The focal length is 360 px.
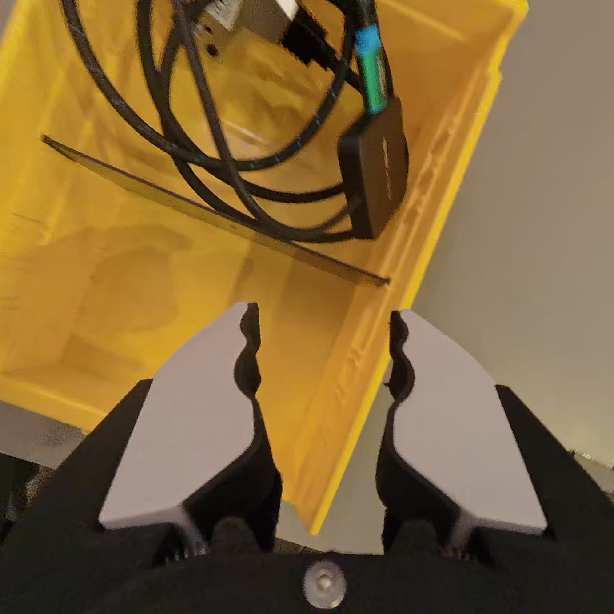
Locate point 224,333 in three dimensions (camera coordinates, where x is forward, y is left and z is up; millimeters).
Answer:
(108, 24, -9)

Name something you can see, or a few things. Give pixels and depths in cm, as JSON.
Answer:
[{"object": "yellow bin", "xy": [406, 254], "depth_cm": 19.3}, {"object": "thin black divider strip", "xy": [210, 215], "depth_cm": 21.8}, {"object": "green plug", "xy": [372, 82], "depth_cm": 18.6}, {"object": "small black switch box", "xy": [377, 174], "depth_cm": 19.6}, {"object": "silver box", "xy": [239, 4], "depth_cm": 21.0}]

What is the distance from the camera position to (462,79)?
224mm

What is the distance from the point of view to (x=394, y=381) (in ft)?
0.336

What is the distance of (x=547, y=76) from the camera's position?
28.5 cm

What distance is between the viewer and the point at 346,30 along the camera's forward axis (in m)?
0.183

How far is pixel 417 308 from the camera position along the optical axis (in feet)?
0.902

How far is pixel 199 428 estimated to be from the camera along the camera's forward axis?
75mm

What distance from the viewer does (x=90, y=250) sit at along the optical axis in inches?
10.28

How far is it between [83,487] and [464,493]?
6.9 cm

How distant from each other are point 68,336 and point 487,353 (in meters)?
0.314

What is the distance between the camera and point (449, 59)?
0.712 ft

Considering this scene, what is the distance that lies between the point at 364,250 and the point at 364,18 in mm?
134

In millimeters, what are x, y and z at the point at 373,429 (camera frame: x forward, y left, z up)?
(269, -52, -98)

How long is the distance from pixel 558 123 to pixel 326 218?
19.5cm
